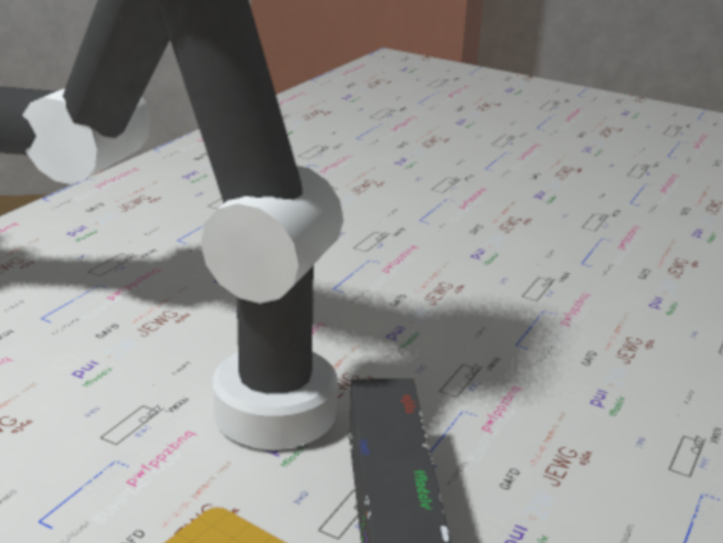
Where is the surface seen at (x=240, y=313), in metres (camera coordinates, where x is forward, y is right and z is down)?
(0.617, -0.078, 0.027)

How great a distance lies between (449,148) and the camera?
115.3 centimetres

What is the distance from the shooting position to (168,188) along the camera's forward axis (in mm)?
1013

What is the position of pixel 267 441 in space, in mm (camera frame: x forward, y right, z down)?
(628, -61, 111)

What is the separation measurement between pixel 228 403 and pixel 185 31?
0.778 feet

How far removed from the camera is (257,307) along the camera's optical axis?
60.4cm

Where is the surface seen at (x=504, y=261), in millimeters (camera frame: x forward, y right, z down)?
(894, 133, -9)

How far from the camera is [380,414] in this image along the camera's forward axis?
592 millimetres

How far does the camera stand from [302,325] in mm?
618

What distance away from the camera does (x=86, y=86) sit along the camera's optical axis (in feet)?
2.13

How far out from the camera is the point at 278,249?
0.57m

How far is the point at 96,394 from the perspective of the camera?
68.5 cm

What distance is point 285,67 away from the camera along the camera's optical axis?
2524 mm
